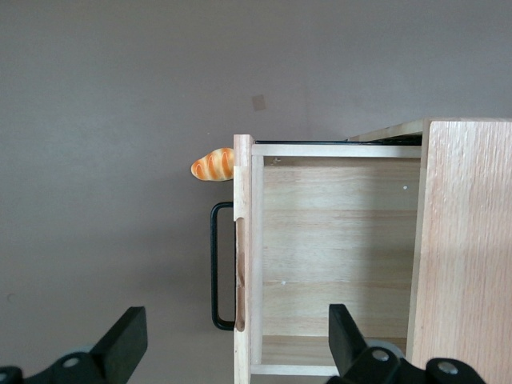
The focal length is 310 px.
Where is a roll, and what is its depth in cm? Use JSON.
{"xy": [212, 165], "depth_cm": 60.0}
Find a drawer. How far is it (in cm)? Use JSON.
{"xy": [336, 239], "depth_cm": 43.4}
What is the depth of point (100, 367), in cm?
10.7
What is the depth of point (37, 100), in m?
0.631
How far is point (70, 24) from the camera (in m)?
0.611
